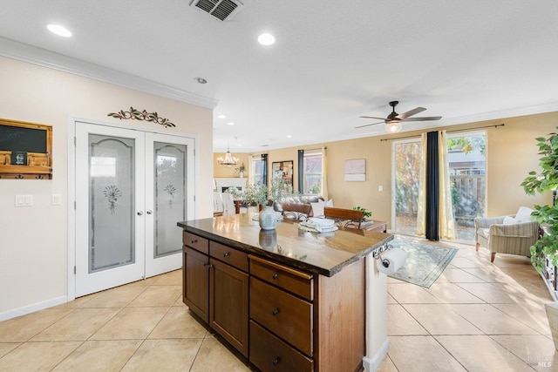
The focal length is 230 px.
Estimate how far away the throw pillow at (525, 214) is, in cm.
379.5
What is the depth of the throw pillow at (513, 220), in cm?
388.5
